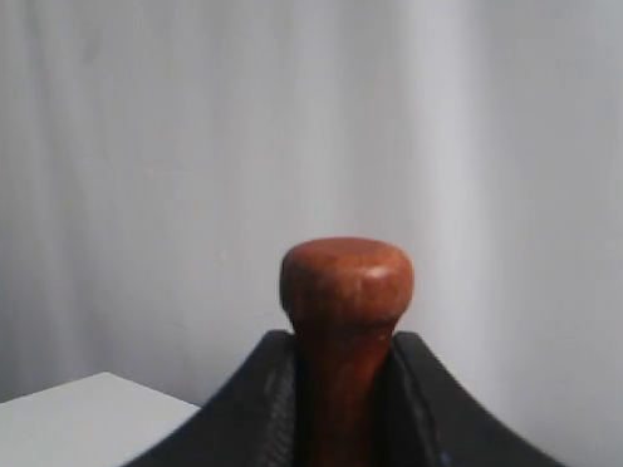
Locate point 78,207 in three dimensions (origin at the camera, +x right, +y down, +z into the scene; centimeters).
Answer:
(-35.9, -4.0, 97.5)

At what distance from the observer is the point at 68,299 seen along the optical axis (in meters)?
1.030

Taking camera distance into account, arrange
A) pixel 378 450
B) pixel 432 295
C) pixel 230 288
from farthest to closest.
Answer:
pixel 230 288 > pixel 432 295 > pixel 378 450

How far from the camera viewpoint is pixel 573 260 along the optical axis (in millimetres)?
524

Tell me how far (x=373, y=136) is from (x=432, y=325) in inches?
7.75

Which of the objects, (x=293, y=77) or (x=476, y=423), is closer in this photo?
(x=476, y=423)

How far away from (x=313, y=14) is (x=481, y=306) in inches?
13.41

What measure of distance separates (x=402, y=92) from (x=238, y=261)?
0.984ft

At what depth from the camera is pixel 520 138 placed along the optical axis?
21.03 inches

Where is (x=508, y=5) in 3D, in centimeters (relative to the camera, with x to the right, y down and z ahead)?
(16.7, -19.3, 52.4)

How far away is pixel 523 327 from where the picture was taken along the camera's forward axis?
562mm

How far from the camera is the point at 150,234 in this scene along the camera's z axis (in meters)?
0.867

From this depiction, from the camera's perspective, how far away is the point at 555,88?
1.675 ft

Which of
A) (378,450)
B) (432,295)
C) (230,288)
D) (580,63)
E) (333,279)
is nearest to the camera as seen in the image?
(378,450)

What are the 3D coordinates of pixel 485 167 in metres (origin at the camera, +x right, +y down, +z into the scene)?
(0.158, -0.060, 0.556)

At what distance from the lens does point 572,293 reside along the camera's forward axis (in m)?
0.530

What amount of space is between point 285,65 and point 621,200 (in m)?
0.364

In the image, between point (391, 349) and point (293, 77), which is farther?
point (293, 77)

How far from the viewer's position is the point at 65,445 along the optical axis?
0.720 metres

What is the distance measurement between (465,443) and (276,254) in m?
0.648

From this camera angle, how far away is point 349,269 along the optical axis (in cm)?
10.5

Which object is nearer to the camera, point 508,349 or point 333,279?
point 333,279

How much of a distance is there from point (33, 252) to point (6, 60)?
0.320 metres
